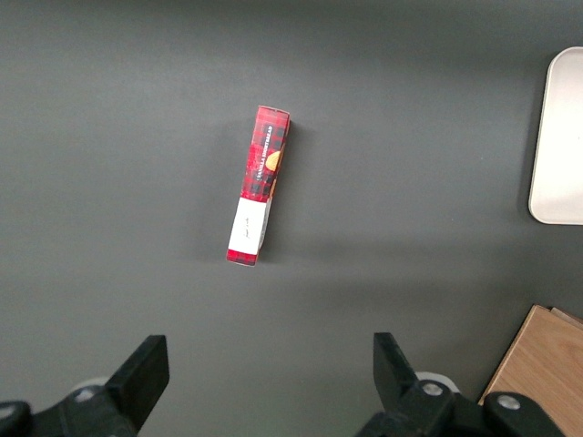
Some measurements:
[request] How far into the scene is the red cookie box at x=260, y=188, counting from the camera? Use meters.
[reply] around 0.456 meters
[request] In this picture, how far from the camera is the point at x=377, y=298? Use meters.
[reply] around 0.580 meters
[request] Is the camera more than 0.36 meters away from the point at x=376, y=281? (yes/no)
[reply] yes
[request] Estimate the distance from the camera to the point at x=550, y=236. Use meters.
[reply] around 0.569 meters
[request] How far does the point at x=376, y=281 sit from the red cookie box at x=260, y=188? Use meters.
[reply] around 0.255 meters
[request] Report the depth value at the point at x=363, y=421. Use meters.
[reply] around 0.678 meters
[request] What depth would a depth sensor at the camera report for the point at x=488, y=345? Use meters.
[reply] around 0.600 meters
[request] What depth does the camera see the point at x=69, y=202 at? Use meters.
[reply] around 0.541 meters
